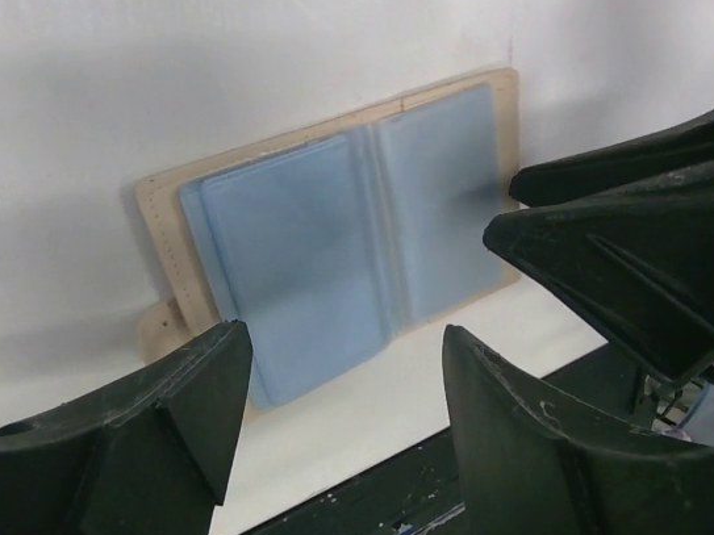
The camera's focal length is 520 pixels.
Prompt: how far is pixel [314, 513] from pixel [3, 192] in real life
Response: 195 mm

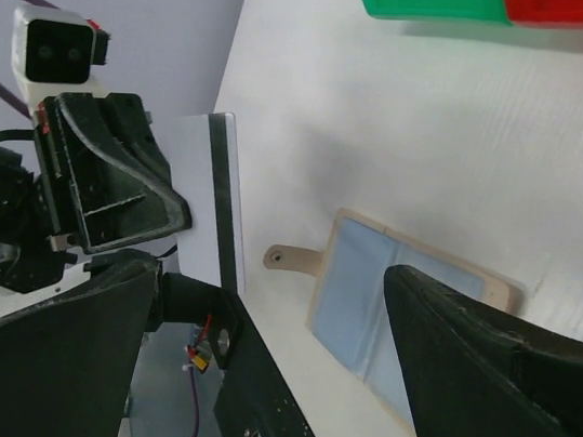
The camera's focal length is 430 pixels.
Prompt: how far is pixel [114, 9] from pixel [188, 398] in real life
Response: 583 mm

